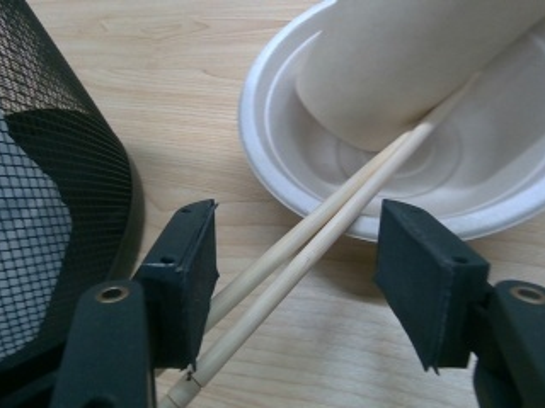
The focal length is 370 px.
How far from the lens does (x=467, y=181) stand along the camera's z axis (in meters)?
0.172

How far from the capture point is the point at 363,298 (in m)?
0.157

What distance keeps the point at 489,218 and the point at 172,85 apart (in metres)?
0.217

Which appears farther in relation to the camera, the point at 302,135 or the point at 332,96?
the point at 302,135

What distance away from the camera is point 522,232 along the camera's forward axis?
15.7 centimetres

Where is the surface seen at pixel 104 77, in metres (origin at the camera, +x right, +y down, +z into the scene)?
(-0.130, -0.098, 0.283)

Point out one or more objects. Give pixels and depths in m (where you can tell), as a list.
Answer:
- chopsticks (332,226)
- bowl (539,181)
- paper cup (407,58): 0.142 m

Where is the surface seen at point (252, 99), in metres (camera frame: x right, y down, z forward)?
(-0.009, -0.048, 0.168)

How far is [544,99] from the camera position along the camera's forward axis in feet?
0.482

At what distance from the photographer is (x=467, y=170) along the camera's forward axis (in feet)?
0.577

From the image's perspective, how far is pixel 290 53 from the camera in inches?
7.21

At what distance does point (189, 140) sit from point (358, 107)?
111mm

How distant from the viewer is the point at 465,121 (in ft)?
0.602

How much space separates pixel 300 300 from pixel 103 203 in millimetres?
106

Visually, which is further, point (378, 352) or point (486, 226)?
point (378, 352)

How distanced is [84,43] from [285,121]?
24.3cm

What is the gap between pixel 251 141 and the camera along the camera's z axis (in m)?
0.158

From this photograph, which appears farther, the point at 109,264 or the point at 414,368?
the point at 109,264
